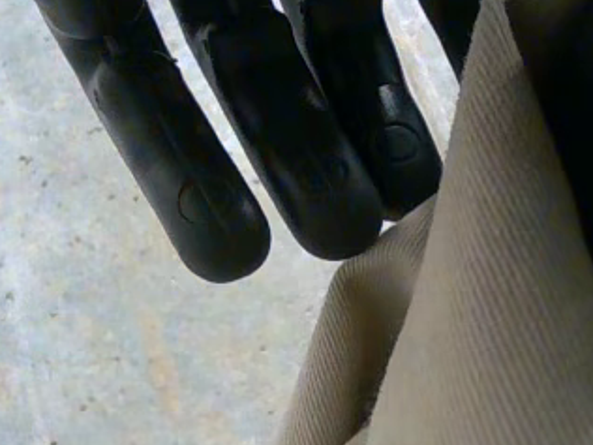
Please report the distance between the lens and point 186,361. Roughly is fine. 73 centimeters.
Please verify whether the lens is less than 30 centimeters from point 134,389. No.
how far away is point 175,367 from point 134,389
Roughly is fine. 4 centimeters.
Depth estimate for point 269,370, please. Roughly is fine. 72 centimeters.
